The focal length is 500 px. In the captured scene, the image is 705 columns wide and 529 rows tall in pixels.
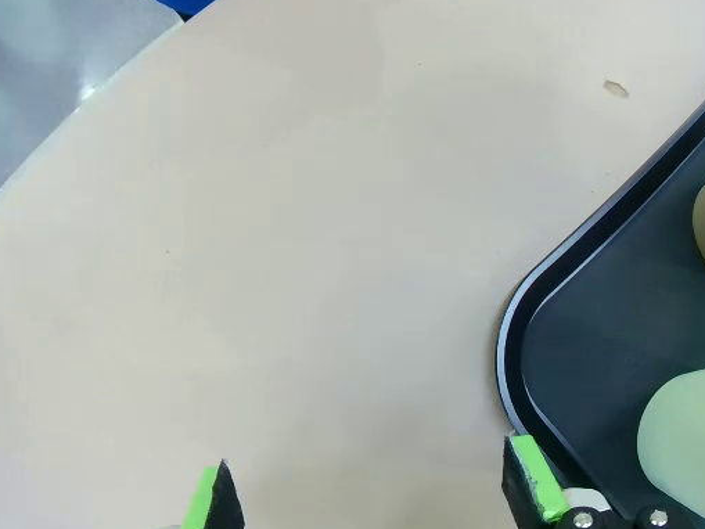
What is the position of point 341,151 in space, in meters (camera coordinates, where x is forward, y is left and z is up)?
(0.265, 0.006, 0.061)

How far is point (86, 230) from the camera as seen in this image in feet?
0.900

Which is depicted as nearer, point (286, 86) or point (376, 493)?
point (376, 493)

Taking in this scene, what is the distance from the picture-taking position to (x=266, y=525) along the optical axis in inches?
8.83

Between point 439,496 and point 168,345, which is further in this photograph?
point 168,345

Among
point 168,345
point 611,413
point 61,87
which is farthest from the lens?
point 61,87

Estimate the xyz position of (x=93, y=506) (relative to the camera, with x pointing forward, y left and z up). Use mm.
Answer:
(236, 148, -135)

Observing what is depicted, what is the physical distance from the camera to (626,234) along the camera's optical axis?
0.761 ft

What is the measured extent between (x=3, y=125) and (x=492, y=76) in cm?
169.8

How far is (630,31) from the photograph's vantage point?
266 millimetres

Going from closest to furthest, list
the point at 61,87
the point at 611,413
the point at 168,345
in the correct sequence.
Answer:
the point at 611,413 < the point at 168,345 < the point at 61,87

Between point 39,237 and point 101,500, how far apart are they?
0.166m

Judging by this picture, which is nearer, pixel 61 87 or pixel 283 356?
pixel 283 356

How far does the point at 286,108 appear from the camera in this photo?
0.276 meters

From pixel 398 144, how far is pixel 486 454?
16.4 centimetres

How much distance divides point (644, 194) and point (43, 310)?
13.86 inches

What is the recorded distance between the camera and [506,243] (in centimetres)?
24.4

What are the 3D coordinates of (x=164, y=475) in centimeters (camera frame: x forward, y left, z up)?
(23.6, 10.0, -11.0)

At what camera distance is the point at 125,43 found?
1406 mm

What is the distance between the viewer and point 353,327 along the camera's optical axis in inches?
9.55

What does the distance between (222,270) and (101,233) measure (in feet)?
0.277

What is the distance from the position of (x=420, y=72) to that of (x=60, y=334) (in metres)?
0.259

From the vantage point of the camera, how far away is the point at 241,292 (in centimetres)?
25.3
